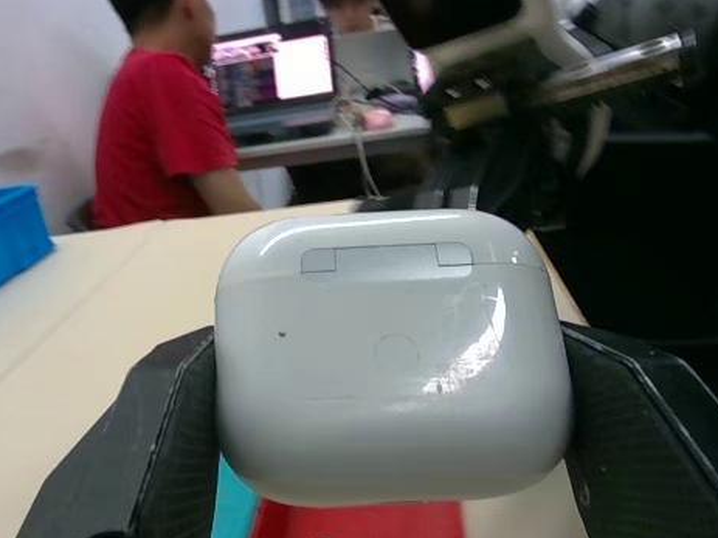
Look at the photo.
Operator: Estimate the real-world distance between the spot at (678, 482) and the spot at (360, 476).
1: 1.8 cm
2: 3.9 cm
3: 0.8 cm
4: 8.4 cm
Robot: 2
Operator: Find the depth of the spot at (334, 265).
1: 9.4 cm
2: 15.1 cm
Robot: 1
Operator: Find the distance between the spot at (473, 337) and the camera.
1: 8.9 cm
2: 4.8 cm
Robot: 1
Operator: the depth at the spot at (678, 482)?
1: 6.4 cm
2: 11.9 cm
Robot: 1
